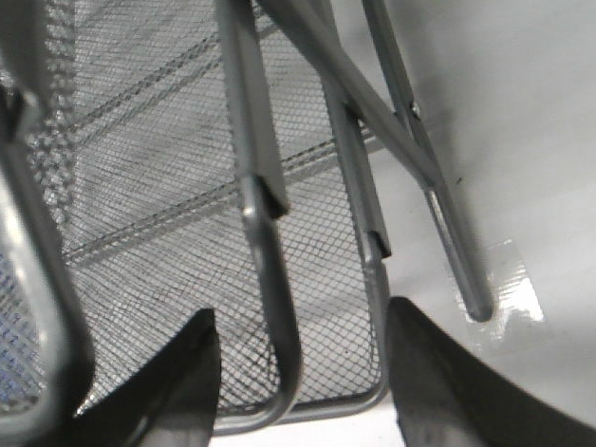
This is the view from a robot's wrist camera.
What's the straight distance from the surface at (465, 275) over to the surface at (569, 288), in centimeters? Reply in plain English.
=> In the real scene, the surface at (465, 275) and the surface at (569, 288) are separated by 4 cm, point to point.
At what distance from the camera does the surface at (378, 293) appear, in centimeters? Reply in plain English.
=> From where the picture was taken, the surface at (378, 293) is about 15 cm away.
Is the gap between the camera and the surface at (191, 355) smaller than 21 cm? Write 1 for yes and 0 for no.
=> 1
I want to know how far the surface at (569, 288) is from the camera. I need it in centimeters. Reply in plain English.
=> The depth of the surface at (569, 288) is 18 cm.
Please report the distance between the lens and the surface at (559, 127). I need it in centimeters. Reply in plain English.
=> The z-distance from the camera to the surface at (559, 127) is 19 cm.
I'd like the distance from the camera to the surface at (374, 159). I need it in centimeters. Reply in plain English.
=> Seen from the camera, the surface at (374, 159) lies at a depth of 23 cm.
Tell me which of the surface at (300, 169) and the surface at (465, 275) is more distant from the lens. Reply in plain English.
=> Seen from the camera, of the surface at (300, 169) and the surface at (465, 275) the further one is the surface at (300, 169).
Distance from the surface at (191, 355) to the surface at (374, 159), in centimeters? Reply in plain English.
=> The distance from the surface at (374, 159) to the surface at (191, 355) is 17 cm.
